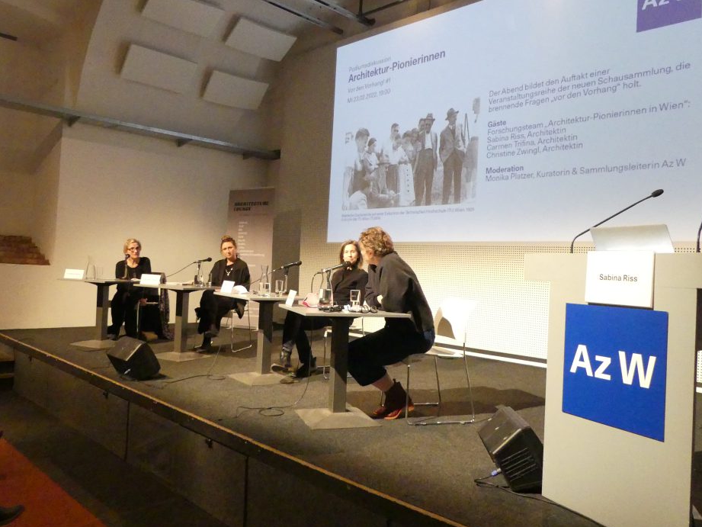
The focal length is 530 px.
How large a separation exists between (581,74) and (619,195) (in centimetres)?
107

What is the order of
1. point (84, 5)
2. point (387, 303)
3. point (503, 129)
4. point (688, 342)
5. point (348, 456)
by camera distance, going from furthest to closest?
point (84, 5) > point (503, 129) > point (387, 303) > point (348, 456) > point (688, 342)

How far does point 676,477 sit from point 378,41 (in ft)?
17.8

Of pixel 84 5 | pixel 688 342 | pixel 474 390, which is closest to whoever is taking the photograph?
pixel 688 342

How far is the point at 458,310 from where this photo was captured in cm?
330

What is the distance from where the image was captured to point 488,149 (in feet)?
16.3

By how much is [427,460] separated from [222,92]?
6357 millimetres

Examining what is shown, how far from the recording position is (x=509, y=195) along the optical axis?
4.80 meters

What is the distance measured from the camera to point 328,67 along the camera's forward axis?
699 cm

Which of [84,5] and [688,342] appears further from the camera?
[84,5]

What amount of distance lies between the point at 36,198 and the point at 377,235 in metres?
5.72

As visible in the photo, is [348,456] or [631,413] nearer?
[631,413]

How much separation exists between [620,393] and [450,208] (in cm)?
374

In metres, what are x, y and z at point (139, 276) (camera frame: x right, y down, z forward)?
(-2.18, 0.13, 5.45)

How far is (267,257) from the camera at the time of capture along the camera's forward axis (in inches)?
281

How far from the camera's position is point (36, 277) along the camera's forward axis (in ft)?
20.1

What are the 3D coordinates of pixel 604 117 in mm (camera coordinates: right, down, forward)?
(1999, -1152, 4234)

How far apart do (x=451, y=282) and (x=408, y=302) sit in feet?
8.92

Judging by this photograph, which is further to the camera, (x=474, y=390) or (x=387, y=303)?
(x=474, y=390)

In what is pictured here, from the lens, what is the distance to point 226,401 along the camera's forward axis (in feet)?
10.6

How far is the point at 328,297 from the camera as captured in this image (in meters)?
3.02

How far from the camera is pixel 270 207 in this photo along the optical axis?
7.21 m

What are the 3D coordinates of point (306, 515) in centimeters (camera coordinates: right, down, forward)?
(-18, 103, 219)
